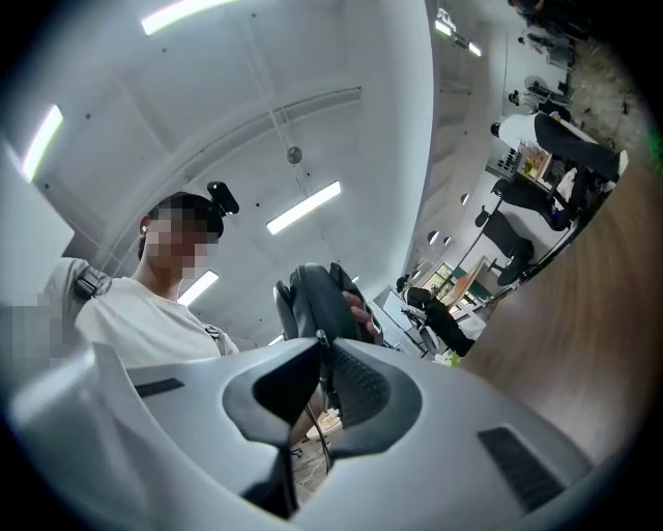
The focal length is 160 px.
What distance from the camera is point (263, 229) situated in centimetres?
283.6

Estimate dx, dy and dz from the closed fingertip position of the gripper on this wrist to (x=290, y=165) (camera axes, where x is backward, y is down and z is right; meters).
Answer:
(-2.180, -1.617, -0.617)

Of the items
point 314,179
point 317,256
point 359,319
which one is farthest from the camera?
point 317,256

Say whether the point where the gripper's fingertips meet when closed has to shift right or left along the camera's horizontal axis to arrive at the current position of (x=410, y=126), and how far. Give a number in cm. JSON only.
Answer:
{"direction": "right", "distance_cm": 117.4}

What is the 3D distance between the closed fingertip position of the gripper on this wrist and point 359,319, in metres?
0.081

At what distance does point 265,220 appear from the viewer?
8.970 ft

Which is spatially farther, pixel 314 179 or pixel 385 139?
pixel 314 179

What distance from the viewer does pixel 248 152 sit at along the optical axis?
5.898ft

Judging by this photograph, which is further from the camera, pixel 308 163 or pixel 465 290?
pixel 308 163

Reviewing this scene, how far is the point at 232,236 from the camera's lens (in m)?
2.541

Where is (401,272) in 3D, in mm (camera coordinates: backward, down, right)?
(-4558, 346, 2243)

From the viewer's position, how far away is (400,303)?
10.229 ft

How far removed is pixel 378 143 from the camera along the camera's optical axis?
2316 mm

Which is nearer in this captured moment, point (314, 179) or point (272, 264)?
point (314, 179)

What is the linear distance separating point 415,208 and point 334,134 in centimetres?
199.9

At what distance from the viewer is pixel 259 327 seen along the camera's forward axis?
4808mm

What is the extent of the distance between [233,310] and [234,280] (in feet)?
3.626

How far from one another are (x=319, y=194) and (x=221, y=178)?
4.751 ft

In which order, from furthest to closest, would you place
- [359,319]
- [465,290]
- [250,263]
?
[250,263] → [465,290] → [359,319]

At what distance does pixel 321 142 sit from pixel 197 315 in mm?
4618

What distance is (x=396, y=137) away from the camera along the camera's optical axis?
6.482 feet

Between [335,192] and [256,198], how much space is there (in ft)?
4.284

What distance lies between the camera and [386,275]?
18.130ft

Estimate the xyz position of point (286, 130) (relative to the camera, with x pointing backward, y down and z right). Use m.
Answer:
(-1.843, -1.907, -0.616)

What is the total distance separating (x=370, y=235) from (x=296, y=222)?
2519 mm

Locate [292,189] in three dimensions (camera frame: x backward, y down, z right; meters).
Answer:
(-2.611, -1.282, -0.645)

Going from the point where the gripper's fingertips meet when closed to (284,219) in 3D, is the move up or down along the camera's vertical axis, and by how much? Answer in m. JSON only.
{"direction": "up", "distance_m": 0.607}
